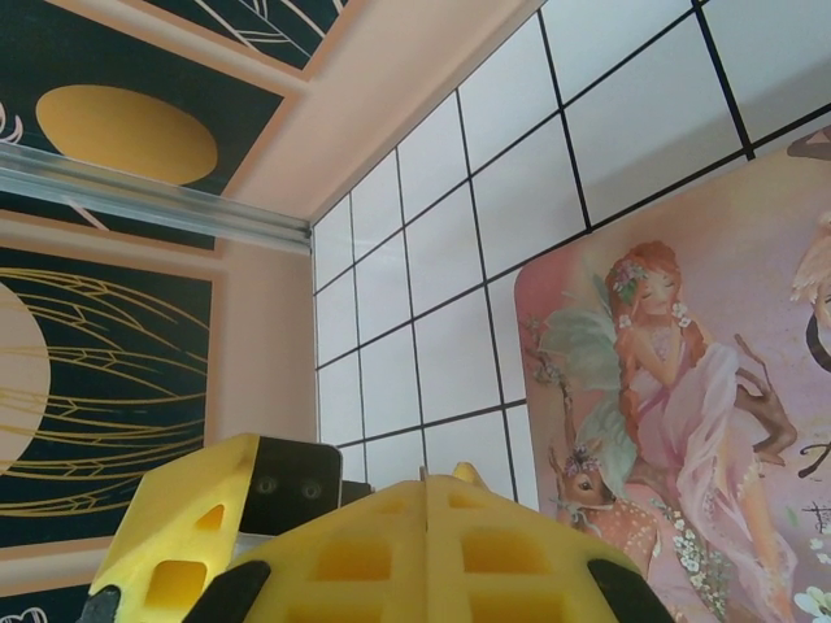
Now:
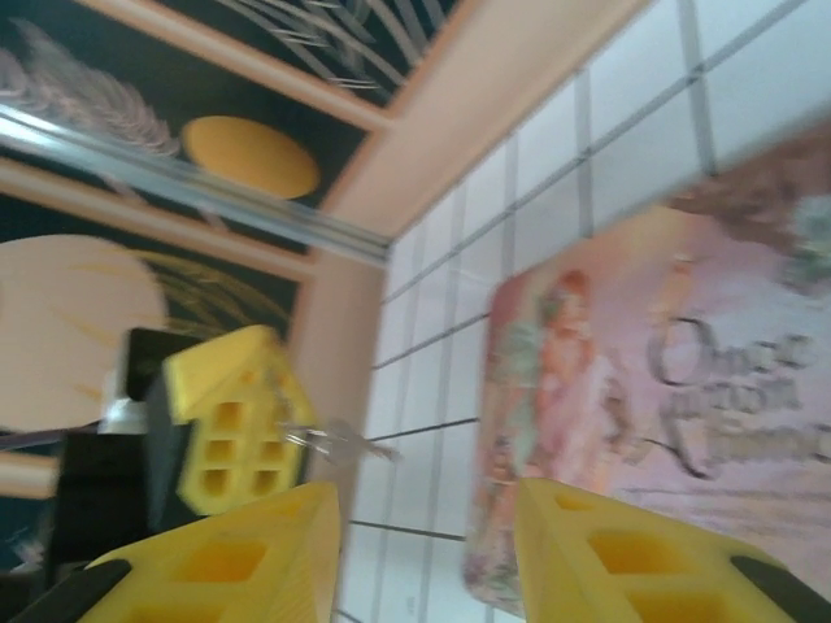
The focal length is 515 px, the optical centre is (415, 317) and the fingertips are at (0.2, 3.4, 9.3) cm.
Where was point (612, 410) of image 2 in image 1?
[753, 411]
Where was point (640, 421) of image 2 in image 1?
[805, 422]
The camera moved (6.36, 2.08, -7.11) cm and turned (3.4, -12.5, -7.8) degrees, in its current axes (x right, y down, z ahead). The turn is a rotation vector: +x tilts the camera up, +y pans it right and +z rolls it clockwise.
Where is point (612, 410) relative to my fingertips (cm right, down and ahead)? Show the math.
Same point in image 1: (753, 411)
Lens distortion: small
Corrected for the turn = (753, 411) rotated by (-3.4, 12.5, 7.8) degrees = (929, 529)
Disparity in x = 929 - 612 = 317 px
Pixels from centre = 929 - 415 = 514 px
Depth = (focal length · move right - pixels from centre · move ahead) / disparity = (515 · 6.36 - 514 · (-7.11)) / 317 = (3275.4 - (-3654.54)) / 317 = 6929.94 / 317 = 21.9 cm
Right of the camera = (x - centre x) · depth / focal length = (612 - 415) · 21.9 / 515 = 8.4 cm
Down from the camera = (y - centre y) · depth / focal length = (410 - 317) · 21.9 / 515 = 4.0 cm
From the fingertips = (right, down, depth) - fingertips = (8.4, 4.0, 21.9) - (0.2, 3.4, 9.3) = (8.2, 0.6, 12.6) cm
Between the fingers? no
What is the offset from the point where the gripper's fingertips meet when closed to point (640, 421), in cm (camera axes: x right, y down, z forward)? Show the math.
Same point in image 1: (805, 422)
Lens distortion: small
Corrected for the turn = (805, 422) rotated by (-3.4, 12.5, 7.8) degrees = (1005, 557)
Disparity in x = 1005 - 640 = 365 px
Pixels from centre = 1005 - 415 = 590 px
Depth = (focal length · move right - pixels from centre · move ahead) / disparity = (515 · 6.36 - 590 · (-7.11)) / 365 = (3275.4 - (-4194.9)) / 365 = 7470.3 / 365 = 20.5 cm
Right of the camera ≈ 9.1 cm
Down from the camera ≈ 4.2 cm
From the fingertips = (right, down, depth) - fingertips = (9.1, 4.2, 20.5) - (0.2, 3.4, 9.3) = (8.9, 0.8, 11.2) cm
Between the fingers? no
